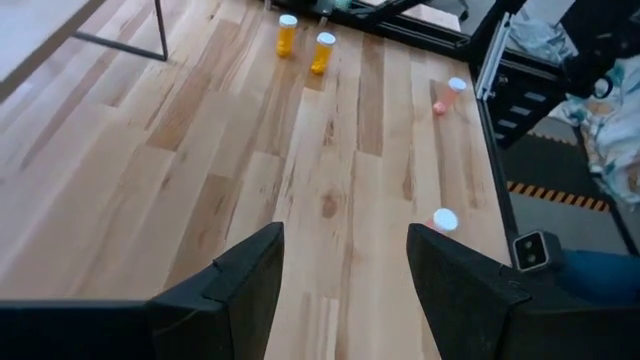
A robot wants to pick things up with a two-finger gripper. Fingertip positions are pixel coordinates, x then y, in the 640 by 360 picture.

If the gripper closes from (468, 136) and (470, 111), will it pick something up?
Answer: No

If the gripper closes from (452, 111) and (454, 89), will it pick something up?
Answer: Yes

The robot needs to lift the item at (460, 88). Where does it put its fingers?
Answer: [[436, 89], [459, 105]]

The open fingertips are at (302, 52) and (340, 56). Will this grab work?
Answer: Yes

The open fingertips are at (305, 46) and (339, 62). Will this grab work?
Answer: Yes

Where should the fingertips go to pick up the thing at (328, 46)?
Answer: [[308, 50], [335, 59]]

